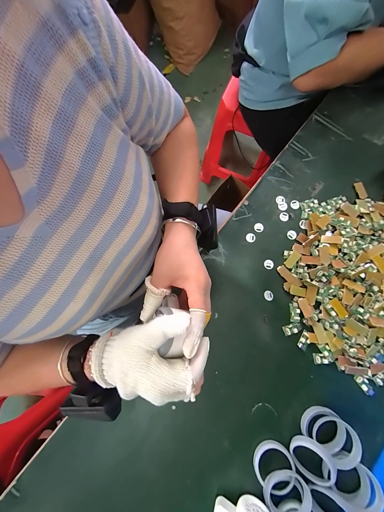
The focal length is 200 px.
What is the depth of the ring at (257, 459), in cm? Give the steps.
Edges: (274, 440), (274, 494)
Real size ≈ 8.1 cm
Size in pixels = 494 - 440 = 54 px
Distance = focal length · real size / size in pixels = 200 · 8.1 / 54 = 30.0 cm
